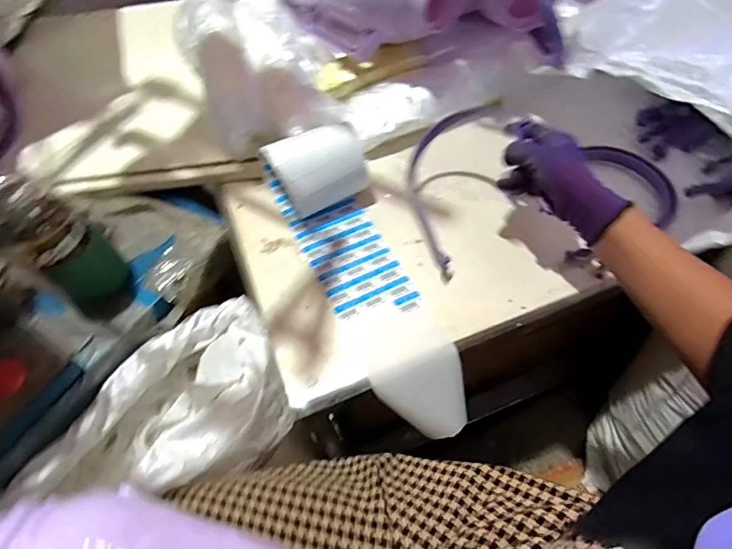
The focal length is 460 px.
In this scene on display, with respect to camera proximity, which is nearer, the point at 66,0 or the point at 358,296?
the point at 358,296

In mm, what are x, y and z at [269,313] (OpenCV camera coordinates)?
(-123, 51, 585)

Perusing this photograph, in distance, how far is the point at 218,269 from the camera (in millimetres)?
675

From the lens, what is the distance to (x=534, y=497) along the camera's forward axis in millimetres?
468

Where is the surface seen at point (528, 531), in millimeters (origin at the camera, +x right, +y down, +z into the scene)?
(149, 235, 416)

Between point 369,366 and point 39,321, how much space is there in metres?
0.449

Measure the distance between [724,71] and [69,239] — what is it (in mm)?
750

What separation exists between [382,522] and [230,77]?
630mm

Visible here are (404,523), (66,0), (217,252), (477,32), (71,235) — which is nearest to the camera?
(404,523)

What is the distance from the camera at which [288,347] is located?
55.3cm

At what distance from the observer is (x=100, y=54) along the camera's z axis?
1124 millimetres

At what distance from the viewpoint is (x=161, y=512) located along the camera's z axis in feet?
1.039

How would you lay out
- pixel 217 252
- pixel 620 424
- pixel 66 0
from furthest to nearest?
pixel 66 0 > pixel 620 424 > pixel 217 252

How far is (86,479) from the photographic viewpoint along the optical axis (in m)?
0.603

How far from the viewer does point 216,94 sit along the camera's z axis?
696 mm

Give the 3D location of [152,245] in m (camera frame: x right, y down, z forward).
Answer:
(-0.310, -0.042, 0.660)

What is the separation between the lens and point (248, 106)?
691mm

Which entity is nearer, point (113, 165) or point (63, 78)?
point (113, 165)

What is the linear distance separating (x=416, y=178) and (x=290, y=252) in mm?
213

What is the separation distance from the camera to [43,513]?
284 mm

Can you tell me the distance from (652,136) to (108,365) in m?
0.859

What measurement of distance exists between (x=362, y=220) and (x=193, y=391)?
1.037 feet

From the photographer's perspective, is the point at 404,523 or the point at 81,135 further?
the point at 81,135
